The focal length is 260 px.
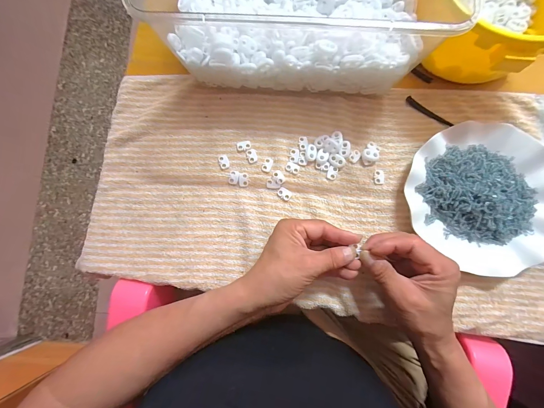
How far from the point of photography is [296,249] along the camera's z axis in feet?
0.860

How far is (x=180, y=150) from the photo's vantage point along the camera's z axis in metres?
0.352

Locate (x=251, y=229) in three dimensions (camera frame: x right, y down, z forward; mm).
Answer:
(-27, 33, 329)

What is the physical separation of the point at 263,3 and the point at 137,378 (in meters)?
0.448

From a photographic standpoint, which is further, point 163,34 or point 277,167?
point 277,167

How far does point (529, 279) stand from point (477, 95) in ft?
0.804

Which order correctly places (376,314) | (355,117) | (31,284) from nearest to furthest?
(376,314) < (355,117) < (31,284)

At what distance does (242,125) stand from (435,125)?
0.260 meters

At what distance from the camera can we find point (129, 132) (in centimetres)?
35.4

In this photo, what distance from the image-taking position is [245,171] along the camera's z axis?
343 millimetres

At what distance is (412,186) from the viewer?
32.0 centimetres

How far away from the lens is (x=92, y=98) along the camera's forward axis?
3.091 ft

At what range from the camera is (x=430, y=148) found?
322mm

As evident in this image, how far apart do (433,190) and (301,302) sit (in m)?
0.213

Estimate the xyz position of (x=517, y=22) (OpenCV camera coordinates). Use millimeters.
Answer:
(301, -223, 316)

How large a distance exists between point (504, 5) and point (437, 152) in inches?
8.21

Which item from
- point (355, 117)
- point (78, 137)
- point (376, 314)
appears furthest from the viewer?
point (78, 137)

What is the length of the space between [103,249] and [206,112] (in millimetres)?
229

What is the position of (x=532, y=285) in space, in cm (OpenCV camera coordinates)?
(31.8, 9.9, 31.3)

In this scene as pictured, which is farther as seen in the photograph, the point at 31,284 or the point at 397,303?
the point at 31,284

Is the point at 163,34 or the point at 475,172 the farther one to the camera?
the point at 475,172

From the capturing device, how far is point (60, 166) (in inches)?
34.75

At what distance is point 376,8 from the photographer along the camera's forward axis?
0.964 feet
